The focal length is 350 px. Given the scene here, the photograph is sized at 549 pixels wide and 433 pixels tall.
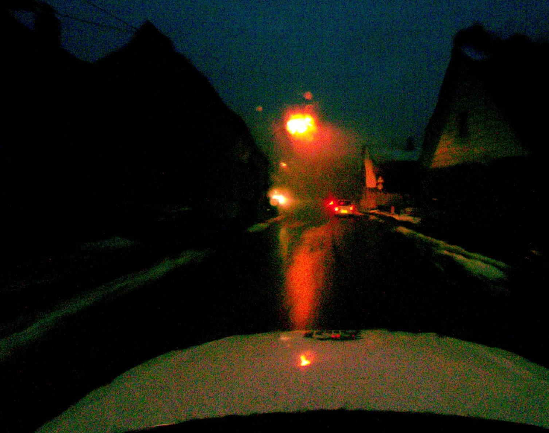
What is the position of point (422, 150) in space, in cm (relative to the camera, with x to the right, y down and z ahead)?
(666, -296, 1521)

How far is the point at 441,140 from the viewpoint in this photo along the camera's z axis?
13741 millimetres

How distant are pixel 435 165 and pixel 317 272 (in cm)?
980

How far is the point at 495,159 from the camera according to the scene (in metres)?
10.3

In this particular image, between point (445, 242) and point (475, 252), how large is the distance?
215 cm

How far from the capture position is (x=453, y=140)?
1267 cm

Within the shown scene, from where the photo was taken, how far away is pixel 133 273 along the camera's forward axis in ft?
22.7

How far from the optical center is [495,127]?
10.2 meters

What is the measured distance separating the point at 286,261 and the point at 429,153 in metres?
9.95

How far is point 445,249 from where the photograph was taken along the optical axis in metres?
9.33

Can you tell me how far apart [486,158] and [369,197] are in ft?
80.7

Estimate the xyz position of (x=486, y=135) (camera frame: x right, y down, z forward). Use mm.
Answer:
(6913, -2625, 10674)

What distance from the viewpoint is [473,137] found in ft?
37.5

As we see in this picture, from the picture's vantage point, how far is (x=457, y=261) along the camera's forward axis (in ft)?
25.9

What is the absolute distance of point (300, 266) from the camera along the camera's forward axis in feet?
25.6

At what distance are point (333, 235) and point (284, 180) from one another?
3018cm

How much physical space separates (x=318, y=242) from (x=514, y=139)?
270 inches

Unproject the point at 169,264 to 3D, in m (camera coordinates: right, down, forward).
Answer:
(-2.24, 1.01, 8.15)
